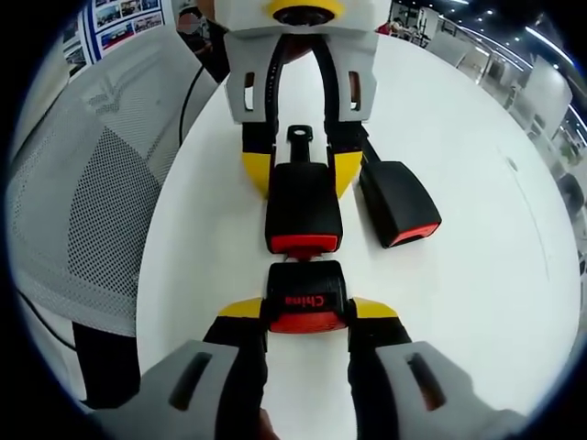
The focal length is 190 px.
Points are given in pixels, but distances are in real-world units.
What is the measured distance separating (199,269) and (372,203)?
14.9cm

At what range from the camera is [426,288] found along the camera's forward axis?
0.422 ft

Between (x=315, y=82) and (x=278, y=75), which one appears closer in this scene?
(x=278, y=75)

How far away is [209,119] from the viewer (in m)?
0.236

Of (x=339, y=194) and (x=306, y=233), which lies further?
(x=339, y=194)

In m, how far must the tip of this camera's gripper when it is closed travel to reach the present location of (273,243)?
0.051

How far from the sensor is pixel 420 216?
0.124 meters

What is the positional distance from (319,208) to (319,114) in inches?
6.45

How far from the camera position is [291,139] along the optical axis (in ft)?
0.602

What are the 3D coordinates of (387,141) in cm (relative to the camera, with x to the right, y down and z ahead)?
(10.9, -9.6, 20.6)

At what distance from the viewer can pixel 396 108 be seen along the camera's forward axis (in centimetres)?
24.4

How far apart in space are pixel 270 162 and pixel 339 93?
0.069 metres

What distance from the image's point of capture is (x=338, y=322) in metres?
0.104

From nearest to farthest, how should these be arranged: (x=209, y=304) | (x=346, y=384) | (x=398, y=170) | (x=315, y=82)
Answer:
(x=346, y=384) → (x=209, y=304) → (x=398, y=170) → (x=315, y=82)

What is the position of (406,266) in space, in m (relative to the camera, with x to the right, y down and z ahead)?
(0.089, 0.038, 0.139)

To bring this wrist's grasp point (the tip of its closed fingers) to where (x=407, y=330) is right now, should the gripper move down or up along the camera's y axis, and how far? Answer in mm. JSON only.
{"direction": "down", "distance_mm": 22}

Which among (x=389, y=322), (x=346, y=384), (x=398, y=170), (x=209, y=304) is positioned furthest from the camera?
(x=398, y=170)

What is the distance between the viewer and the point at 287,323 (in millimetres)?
103

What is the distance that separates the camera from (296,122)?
0.718 ft

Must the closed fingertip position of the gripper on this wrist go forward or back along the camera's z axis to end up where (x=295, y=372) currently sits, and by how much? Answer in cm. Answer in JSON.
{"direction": "back", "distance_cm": 2.2}

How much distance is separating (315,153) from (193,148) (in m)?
0.153

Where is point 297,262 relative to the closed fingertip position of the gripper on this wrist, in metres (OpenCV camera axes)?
(-0.004, -0.034, 0.002)

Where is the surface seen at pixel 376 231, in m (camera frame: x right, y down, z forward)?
(0.065, 0.009, 0.153)

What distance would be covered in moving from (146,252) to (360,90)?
224mm

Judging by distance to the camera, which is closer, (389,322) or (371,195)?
(389,322)

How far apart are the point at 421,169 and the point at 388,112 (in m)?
0.115

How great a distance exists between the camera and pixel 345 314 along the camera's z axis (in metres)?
0.105
